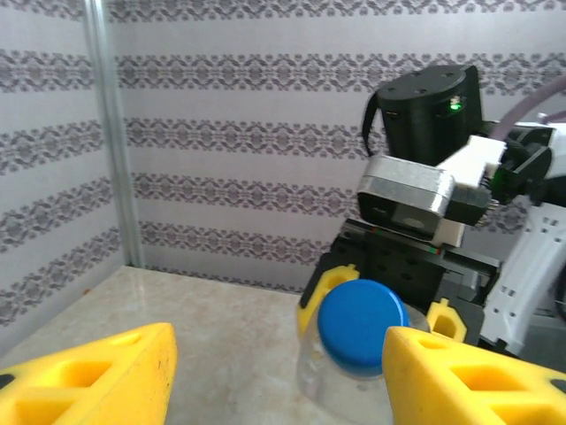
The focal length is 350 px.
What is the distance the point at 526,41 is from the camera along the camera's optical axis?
1.931 ft

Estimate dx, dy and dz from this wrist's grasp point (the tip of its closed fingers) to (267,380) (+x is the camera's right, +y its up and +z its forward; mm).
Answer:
(-17, -237, 476)

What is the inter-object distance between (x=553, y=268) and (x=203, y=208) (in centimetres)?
68.7

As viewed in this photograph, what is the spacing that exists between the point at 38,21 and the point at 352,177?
67.1cm

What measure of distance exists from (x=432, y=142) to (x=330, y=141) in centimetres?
50.6

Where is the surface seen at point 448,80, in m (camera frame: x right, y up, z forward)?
(0.112, 0.088, 0.224)

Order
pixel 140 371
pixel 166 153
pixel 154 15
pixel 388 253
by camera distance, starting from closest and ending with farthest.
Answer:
pixel 140 371 < pixel 388 253 < pixel 154 15 < pixel 166 153

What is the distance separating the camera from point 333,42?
0.658 m

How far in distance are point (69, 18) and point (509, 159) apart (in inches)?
32.34

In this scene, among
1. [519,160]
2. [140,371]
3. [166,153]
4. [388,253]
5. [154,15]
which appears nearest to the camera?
[140,371]

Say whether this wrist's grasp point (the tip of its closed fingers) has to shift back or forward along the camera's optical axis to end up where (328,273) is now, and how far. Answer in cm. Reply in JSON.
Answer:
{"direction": "forward", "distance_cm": 11.6}

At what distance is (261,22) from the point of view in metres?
0.676

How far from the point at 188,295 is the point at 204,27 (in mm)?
574

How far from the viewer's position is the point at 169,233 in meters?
0.915

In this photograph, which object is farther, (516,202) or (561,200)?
(516,202)

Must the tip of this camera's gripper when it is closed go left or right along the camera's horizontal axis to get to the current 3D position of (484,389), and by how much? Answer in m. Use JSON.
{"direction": "right", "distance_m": 0.043}

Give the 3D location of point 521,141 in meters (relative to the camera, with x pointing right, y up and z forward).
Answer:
(0.192, 0.058, 0.270)

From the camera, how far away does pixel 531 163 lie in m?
0.261

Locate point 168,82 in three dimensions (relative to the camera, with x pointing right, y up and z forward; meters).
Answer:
(-0.240, 0.293, 0.766)

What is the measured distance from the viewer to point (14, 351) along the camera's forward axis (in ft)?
2.043

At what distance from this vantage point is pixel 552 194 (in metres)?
0.444

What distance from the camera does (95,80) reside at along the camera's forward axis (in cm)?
77.7

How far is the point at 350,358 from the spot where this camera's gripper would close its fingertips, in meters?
0.031

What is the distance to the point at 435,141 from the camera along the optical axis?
0.231 m

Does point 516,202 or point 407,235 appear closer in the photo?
point 407,235

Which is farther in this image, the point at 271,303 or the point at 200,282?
the point at 200,282

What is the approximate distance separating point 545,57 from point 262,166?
0.554 metres
